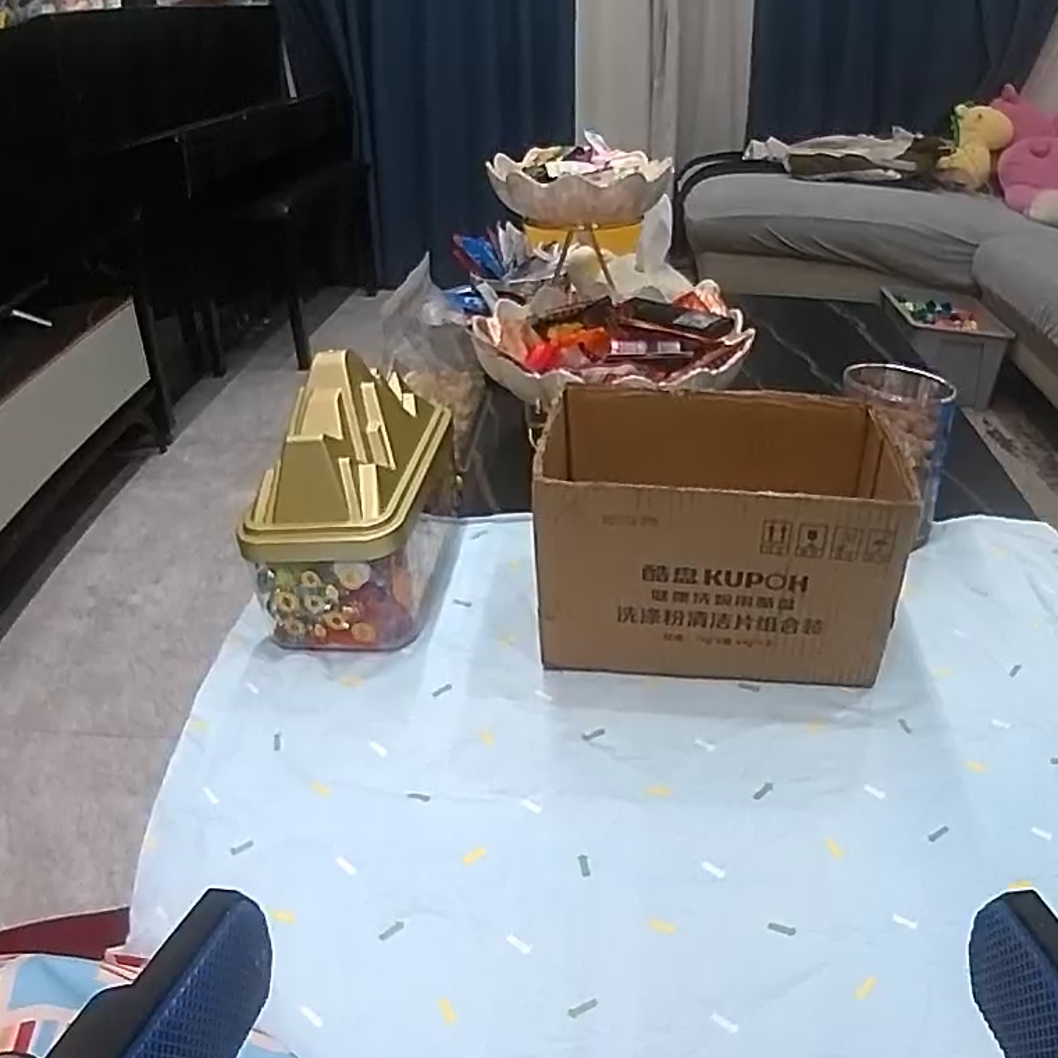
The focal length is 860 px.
nearest pick (the light blue cloth at pixel (633, 936), the cardboard box at pixel (711, 534)): light blue cloth
the cardboard box at pixel (711, 534) span across (centimetres): 23.2
the gold lid at pixel (348, 484) depth (from camera) (centimetres): 54.8
